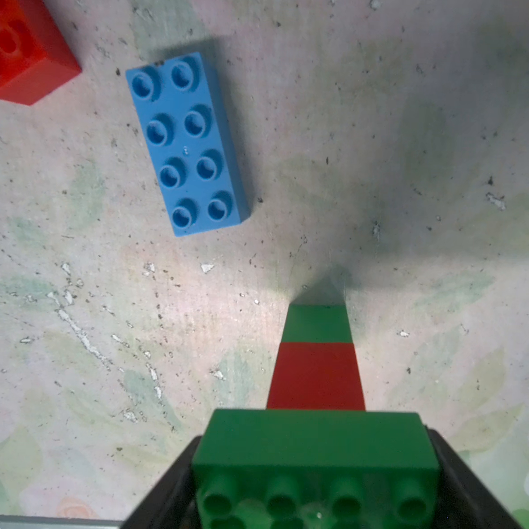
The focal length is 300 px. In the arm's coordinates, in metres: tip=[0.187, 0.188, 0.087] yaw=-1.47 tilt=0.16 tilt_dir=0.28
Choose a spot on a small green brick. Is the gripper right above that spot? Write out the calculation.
Small green brick: pixel (317, 323)
Where the gripper would land: (309, 443)
Offset right in the picture ≈ 0.003 m
Offset up in the picture ≈ 0.010 m
Picture right, in the arm's axes = (cos(yaw), sin(yaw)) = (cos(-1.47), sin(-1.47)) = (0.101, -0.995)
Picture up, in the arm's axes = (-sin(yaw), cos(yaw)) = (0.995, 0.101)
Move = offset right * picture right + offset up * picture up = 0.003 * (0.101, -0.995) + 0.010 * (0.995, 0.101) = (0.010, -0.002) m
Target = tip + move = (0.187, 0.188) + (0.010, -0.002) = (0.197, 0.186) m
Length of the move = sqrt(0.010^2 + (-0.002)^2) = 0.010 m
Lined up (within 0.02 m)? 0.010 < 0.02, so yes
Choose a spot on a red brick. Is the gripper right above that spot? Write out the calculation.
Red brick: pixel (316, 374)
Where the gripper would land: (309, 443)
Offset right in the picture ≈ 0.003 m
Offset up in the picture ≈ 0.007 m
Picture right, in the arm's axes = (cos(yaw), sin(yaw)) = (cos(-1.47), sin(-1.47)) = (0.101, -0.995)
Picture up, in the arm's axes = (-sin(yaw), cos(yaw)) = (0.995, 0.101)
Move = offset right * picture right + offset up * picture up = 0.003 * (0.101, -0.995) + 0.007 * (0.995, 0.101) = (0.007, -0.002) m
Target = tip + move = (0.187, 0.188) + (0.007, -0.002) = (0.194, 0.186) m
Length of the move = sqrt(0.007^2 + (-0.002)^2) = 0.007 m
Lined up (within 0.02 m)? 0.007 < 0.02, so yes
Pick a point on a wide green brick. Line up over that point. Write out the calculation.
Wide green brick: pixel (316, 441)
Where the gripper would land: (309, 443)
Offset right in the picture ≈ 0.003 m
Offset up in the picture ≈ 0.016 m
Picture right, in the arm's axes = (cos(yaw), sin(yaw)) = (cos(-1.47), sin(-1.47)) = (0.101, -0.995)
Picture up, in the arm's axes = (-sin(yaw), cos(yaw)) = (0.995, 0.101)
Move = offset right * picture right + offset up * picture up = 0.003 * (0.101, -0.995) + 0.016 * (0.995, 0.101) = (0.016, -0.001) m
Target = tip + move = (0.187, 0.188) + (0.016, -0.001) = (0.203, 0.187) m
Length of the move = sqrt(0.016^2 + (-0.001)^2) = 0.016 m
Lined up already (within 0.02 m)? 0.016 < 0.02, so yes
